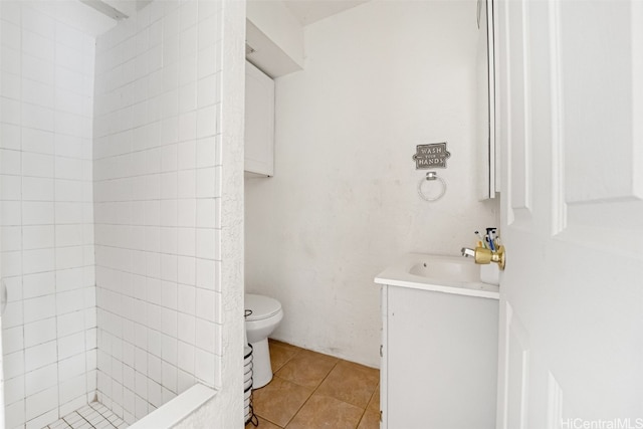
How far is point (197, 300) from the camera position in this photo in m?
0.95

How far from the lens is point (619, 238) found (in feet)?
0.72

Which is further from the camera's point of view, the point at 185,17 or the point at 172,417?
the point at 185,17

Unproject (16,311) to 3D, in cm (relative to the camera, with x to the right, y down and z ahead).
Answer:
(-139, 45, 116)

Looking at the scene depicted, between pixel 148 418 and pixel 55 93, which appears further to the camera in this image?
pixel 55 93

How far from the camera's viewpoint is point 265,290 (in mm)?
2242

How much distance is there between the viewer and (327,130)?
196 cm

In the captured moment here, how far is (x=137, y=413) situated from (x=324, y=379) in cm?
102

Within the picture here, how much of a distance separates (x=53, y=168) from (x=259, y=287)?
1.55 metres

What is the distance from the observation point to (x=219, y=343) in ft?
2.95

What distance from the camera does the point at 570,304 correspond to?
0.96 feet

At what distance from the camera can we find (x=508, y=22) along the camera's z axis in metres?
0.59

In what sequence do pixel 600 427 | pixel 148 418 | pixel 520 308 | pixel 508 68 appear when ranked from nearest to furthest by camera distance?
pixel 600 427, pixel 520 308, pixel 508 68, pixel 148 418

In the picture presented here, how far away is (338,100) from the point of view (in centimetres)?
192

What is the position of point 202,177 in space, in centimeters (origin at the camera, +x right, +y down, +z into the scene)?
(-44, -14, 94)

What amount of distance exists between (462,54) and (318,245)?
5.17 feet

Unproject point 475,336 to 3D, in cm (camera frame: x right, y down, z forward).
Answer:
(57, 45, 93)

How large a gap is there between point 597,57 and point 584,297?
248 mm

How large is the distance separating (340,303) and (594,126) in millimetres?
1833

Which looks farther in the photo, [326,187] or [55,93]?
[326,187]

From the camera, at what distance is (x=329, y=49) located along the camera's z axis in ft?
6.38

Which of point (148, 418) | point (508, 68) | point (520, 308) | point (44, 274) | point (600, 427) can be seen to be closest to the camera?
point (600, 427)

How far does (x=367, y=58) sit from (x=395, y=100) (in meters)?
0.39
